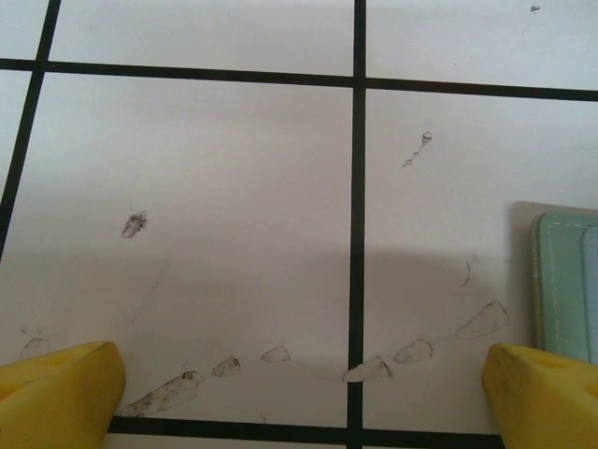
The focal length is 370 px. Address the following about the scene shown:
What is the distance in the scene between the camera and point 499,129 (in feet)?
0.367

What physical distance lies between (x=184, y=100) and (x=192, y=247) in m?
0.046

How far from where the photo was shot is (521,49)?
11.8 cm

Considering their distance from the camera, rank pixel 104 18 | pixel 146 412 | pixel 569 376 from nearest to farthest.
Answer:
pixel 569 376
pixel 146 412
pixel 104 18

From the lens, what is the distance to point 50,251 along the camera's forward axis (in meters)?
0.101

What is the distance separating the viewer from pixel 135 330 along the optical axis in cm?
9.7

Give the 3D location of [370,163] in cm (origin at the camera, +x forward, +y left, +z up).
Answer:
(10.9, -2.2, 1.9)

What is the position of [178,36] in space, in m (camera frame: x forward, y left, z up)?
(0.117, 0.038, 0.061)

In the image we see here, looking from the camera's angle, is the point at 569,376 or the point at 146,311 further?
the point at 146,311

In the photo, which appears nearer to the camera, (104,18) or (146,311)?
(146,311)

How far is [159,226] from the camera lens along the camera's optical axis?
0.103 metres

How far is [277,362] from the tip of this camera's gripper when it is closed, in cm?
0.7

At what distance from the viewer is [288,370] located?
9.5cm

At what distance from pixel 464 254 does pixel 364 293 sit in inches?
1.20

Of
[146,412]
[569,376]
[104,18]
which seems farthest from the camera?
[104,18]

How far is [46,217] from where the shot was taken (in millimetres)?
103

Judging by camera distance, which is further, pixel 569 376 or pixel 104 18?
pixel 104 18

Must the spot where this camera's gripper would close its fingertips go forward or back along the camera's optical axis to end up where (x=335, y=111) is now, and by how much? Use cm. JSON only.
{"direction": "forward", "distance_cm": 1.9}

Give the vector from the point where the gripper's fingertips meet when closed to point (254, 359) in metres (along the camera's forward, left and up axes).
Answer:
(0.002, 0.013, 0.000)

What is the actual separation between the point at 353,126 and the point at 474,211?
0.043 meters

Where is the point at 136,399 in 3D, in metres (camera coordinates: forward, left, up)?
(0.093, 0.041, -0.044)

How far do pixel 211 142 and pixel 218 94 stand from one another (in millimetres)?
16

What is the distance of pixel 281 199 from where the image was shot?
0.347 ft

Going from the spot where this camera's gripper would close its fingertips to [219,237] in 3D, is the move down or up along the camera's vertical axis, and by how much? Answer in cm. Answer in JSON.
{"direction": "up", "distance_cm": 3.1}

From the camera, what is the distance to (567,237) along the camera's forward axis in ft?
0.335

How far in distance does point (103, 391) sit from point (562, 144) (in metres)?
0.144

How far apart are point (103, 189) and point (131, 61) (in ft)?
0.139
